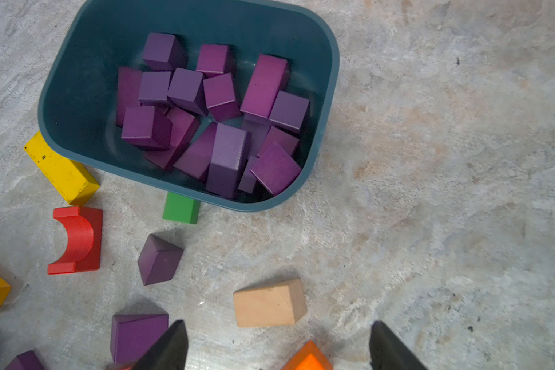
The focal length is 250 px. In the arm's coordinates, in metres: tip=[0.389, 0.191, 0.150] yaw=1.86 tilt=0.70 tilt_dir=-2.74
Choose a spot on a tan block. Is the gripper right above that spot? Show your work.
Tan block: at (269, 306)
Spot straight below the gripper: (298, 292)
Offset right in the image ~ -0.024 m
Offset up in the image ~ -0.011 m
Image right, in the arm's axes = (cos(yaw), sin(yaw)) = (cos(1.86), sin(1.86)) = (-0.285, 0.958)
Image up, in the arm's axes = (-sin(yaw), cos(yaw)) = (-0.958, -0.285)
Move = offset right * image right + offset up * image up = -0.024 * (-0.285, 0.958) + (-0.011) * (-0.958, -0.285) = (0.017, -0.020) m
New position = tip + move = (0.389, 0.191) + (0.017, -0.020) = (0.406, 0.171) m
Distance to move = sqrt(0.017**2 + (-0.020)**2) = 0.026 m
Lined up (within 0.02 m)? 0.026 >= 0.02, so no
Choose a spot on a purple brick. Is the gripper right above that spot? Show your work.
Purple brick: at (165, 55)
Spot straight below the gripper: (298, 292)
Offset right in the image ~ -0.126 m
Offset up in the image ~ 0.203 m
Image right, in the arm's axes = (cos(yaw), sin(yaw)) = (cos(1.86), sin(1.86)) = (-0.285, 0.958)
Image up, in the arm's axes = (-sin(yaw), cos(yaw)) = (-0.958, -0.285)
Move = offset right * image right + offset up * image up = -0.126 * (-0.285, 0.958) + 0.203 * (-0.958, -0.285) = (-0.159, -0.179) m
New position = tip + move = (0.389, 0.191) + (-0.159, -0.179) = (0.230, 0.012) m
Distance to move = sqrt((-0.159)**2 + (-0.179)**2) = 0.239 m
Lined up (within 0.02 m)? 0.239 >= 0.02, so no
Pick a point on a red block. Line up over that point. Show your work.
Red block: at (82, 219)
Spot straight below the gripper: (298, 292)
Offset right in the image ~ -0.206 m
Offset up in the image ~ 0.058 m
Image right, in the arm's axes = (cos(yaw), sin(yaw)) = (cos(1.86), sin(1.86)) = (-0.285, 0.958)
Image up, in the arm's axes = (-sin(yaw), cos(yaw)) = (-0.958, -0.285)
Move = offset right * image right + offset up * image up = -0.206 * (-0.285, 0.958) + 0.058 * (-0.958, -0.285) = (0.003, -0.214) m
New position = tip + move = (0.389, 0.191) + (0.003, -0.214) = (0.392, -0.023) m
Distance to move = sqrt(0.003**2 + (-0.214)**2) = 0.214 m
Lined up already (within 0.02 m)? 0.214 >= 0.02, so no
